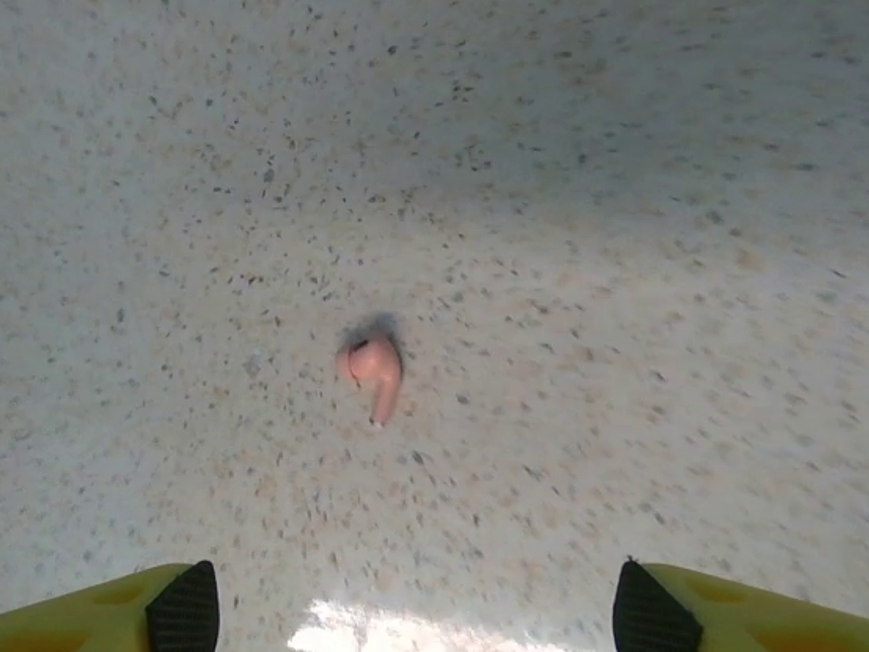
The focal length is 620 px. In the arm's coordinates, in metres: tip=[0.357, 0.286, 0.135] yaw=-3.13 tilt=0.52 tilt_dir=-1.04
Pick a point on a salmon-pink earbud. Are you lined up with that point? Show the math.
Salmon-pink earbud: pixel (373, 373)
Going straight down, the gripper lands at: (510, 463)
Offset right in the image ~ -0.045 m
Offset up in the image ~ 0.032 m
Image right, in the arm's axes = (cos(yaw), sin(yaw)) = (cos(-3.13), sin(-3.13)) = (-1.000, -0.012)
Image up, in the arm's axes = (-sin(yaw), cos(yaw)) = (0.012, -1.000)
Move = offset right * image right + offset up * image up = -0.045 * (-1.000, -0.012) + 0.032 * (0.012, -1.000) = (0.045, -0.031) m
New position = tip + move = (0.357, 0.286) + (0.045, -0.031) = (0.402, 0.255) m
Length of the move = sqrt(0.045**2 + (-0.031)**2) = 0.055 m
Lined up (within 0.02 m)? 0.055 >= 0.02, so no
